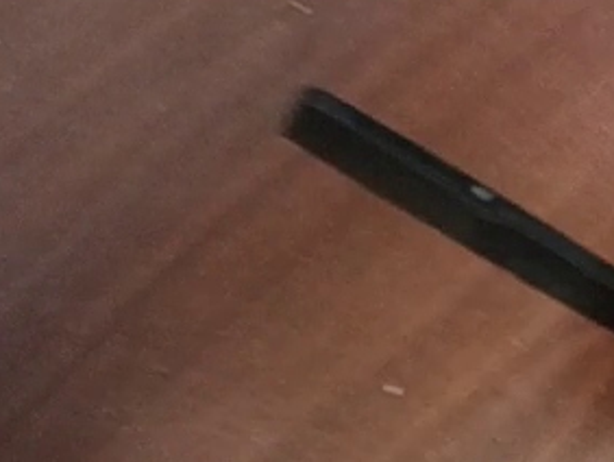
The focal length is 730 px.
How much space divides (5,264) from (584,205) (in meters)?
0.241

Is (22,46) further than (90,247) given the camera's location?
Yes

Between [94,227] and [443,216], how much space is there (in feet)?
0.465

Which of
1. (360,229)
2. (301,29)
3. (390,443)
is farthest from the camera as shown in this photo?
(301,29)

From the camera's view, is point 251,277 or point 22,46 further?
point 22,46

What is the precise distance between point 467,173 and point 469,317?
5.7 cm

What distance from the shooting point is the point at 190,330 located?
0.280 metres

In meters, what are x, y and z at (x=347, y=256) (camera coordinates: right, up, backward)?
(0.015, -0.010, -0.280)

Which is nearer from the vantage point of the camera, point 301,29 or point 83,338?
point 83,338

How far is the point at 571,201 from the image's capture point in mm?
274

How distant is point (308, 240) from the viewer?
283mm

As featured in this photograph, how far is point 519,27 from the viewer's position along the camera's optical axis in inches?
11.69

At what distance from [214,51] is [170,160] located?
0.171ft

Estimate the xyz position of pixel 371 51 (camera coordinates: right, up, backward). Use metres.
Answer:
(0.026, 0.076, -0.302)

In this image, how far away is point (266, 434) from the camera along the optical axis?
26.6 cm

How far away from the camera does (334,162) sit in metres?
0.291

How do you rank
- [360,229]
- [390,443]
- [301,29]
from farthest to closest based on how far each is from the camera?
[301,29], [360,229], [390,443]

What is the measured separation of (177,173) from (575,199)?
161 mm

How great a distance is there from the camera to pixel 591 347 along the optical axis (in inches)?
10.14

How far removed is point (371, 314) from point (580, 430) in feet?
0.294

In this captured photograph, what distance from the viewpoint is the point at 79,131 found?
1.018ft

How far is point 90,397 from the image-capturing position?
0.913 ft

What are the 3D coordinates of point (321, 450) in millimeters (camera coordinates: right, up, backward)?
(4, -80, -261)
